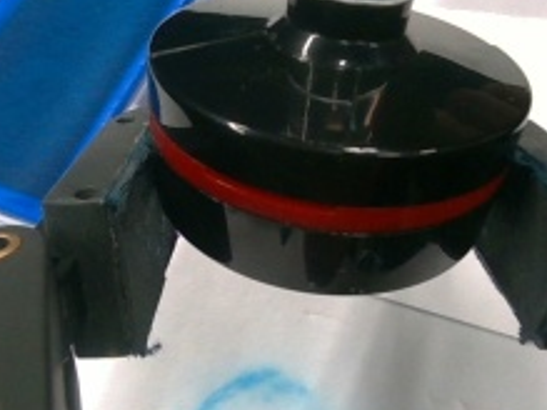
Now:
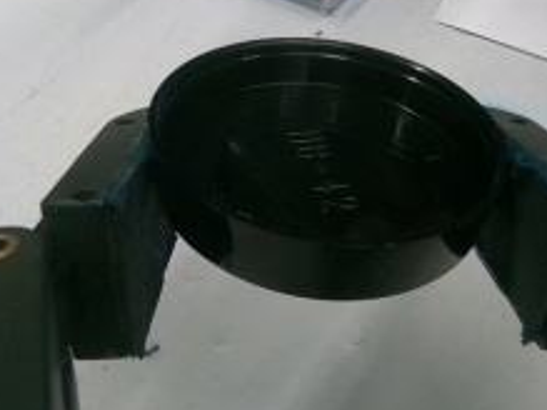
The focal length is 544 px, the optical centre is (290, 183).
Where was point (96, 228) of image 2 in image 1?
on the gripper
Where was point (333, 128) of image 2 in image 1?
moved
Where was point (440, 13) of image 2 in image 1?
hidden
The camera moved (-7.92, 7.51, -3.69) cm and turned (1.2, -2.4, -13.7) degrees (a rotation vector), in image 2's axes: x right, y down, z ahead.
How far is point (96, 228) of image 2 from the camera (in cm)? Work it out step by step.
Same point in image 1: it moves with the camera, so can't triangulate
Depth by eye ≈ 6.8 cm
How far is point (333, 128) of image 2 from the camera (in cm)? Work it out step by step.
Same point in image 1: it moved, so can't triangulate
Depth by eye ≈ 9.1 cm
